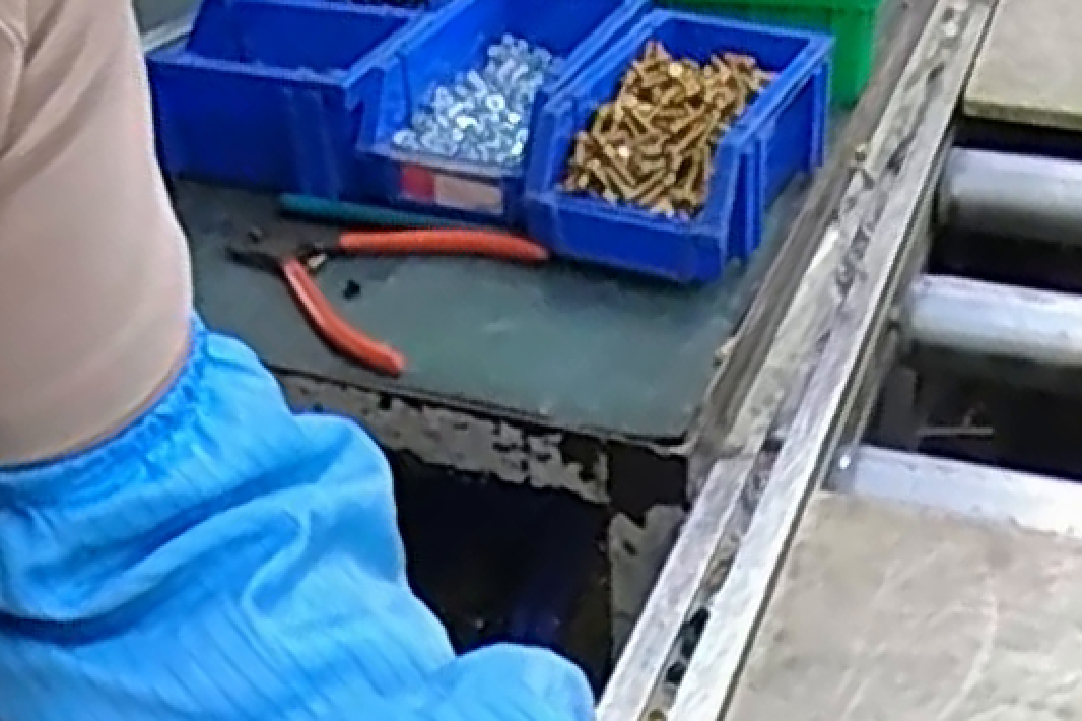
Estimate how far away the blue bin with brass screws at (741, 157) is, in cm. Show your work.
Edge pixels: (527, 151), (824, 151)
Physical size: about 14.9 cm
Size in pixels = 824 - 527 = 297 px
Focal length: about 1390 px
Distance from the camera = focal length * physical size / size in pixels = 1390 * 14.9 / 297 = 69.7 cm
